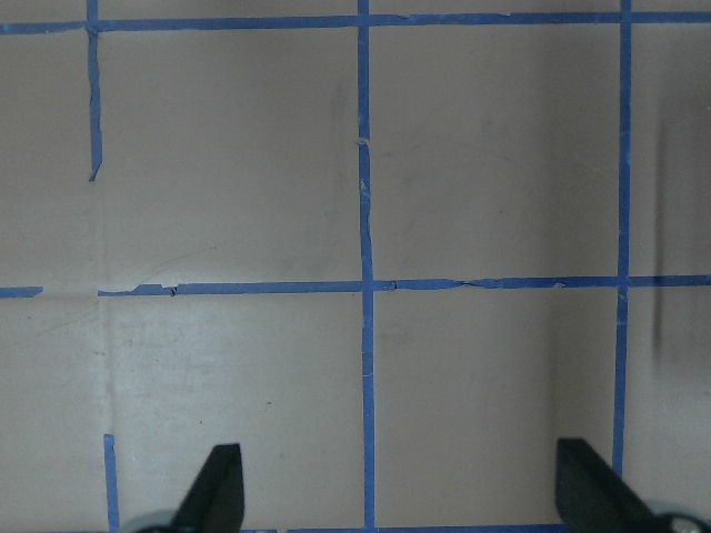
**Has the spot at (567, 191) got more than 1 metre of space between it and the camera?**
no

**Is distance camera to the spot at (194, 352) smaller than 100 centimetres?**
yes

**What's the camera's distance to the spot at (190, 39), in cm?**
about 46.2 centimetres

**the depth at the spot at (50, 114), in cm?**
about 46.6 centimetres

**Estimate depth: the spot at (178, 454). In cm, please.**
about 48.9 centimetres

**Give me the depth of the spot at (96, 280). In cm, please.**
about 47.7 centimetres

